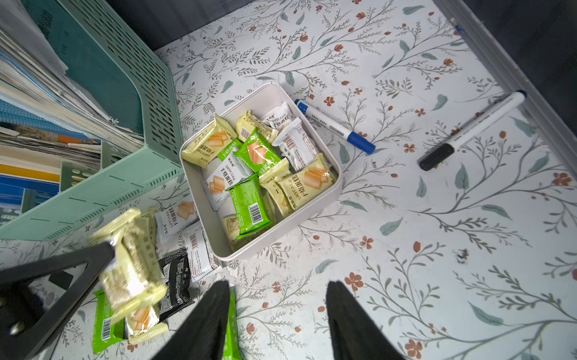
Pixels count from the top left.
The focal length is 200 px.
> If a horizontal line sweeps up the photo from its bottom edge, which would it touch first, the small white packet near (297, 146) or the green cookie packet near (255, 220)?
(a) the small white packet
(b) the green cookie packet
b
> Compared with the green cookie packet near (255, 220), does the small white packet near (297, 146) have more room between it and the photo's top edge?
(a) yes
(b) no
b
